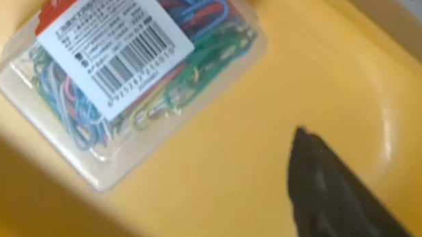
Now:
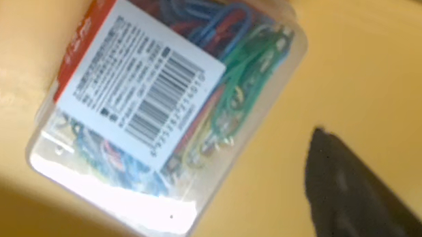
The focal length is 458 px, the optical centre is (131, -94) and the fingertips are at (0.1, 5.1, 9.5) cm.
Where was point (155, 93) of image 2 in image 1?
[127, 53]
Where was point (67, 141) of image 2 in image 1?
[28, 75]
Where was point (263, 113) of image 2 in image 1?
[212, 96]
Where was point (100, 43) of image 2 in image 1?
out of view
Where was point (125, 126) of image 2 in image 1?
[92, 73]
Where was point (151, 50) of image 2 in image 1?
[135, 15]
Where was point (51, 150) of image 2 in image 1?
[12, 78]
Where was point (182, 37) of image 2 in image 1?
[165, 11]
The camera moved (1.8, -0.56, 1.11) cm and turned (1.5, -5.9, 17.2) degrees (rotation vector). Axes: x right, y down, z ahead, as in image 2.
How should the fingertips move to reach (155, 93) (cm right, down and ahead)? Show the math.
Same point in image 1: (127, 53)
Lens distortion: small
Without the rotation = (127, 53) rotated by (-1.5, 5.9, -17.2) degrees = (220, 55)
Shift in x = 220 - 155 = 65 px
Pixels from centre = 220 - 131 = 89 px
Depth = (focal length * move right - pixels from centre * move ahead) / shift = (458 * 1.8 - 89 * 1.11) / 65 = (824.4 - 98.79) / 65 = 725.61 / 65 = 11.2 cm
Right of the camera: about 0.6 cm
Down from the camera: about 4.3 cm
Offset = (right, down, depth) - fingertips = (0.6, 4.3, 11.2) - (0.1, 5.1, 9.5) = (0.5, -0.8, 1.7) cm
Between the fingers? no
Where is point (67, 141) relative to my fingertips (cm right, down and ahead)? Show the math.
Same point in image 1: (28, 75)
Lens distortion: small
Without the rotation = (28, 75) rotated by (-1.5, 5.9, -17.2) degrees = (131, 102)
Shift in x = 131 - 67 = 64 px
Pixels from centre = 131 - 131 = 0 px
Depth = (focal length * move right - pixels from centre * move ahead) / shift = (458 * 1.8 - 0 * 1.11) / 64 = (824.4 - 0) / 64 = 824.4 / 64 = 12.9 cm
Right of the camera: about -1.8 cm
Down from the camera: about 6.2 cm
Offset = (right, down, depth) - fingertips = (-1.8, 6.2, 12.9) - (0.1, 5.1, 9.5) = (-1.9, 1.1, 3.4) cm
Between the fingers? no
